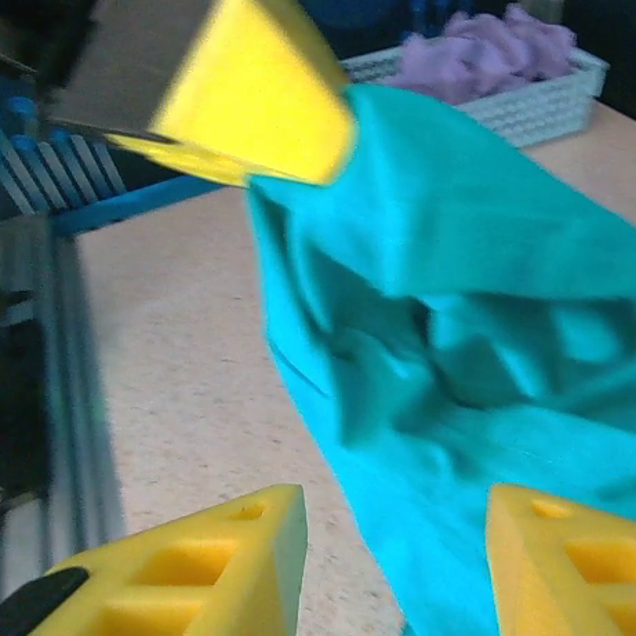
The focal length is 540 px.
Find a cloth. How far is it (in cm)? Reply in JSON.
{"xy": [486, 55], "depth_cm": 66.9}
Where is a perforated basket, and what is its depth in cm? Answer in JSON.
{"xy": [538, 112], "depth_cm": 64.5}
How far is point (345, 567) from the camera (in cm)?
34.5
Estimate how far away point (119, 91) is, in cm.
11.4
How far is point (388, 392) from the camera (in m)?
0.15
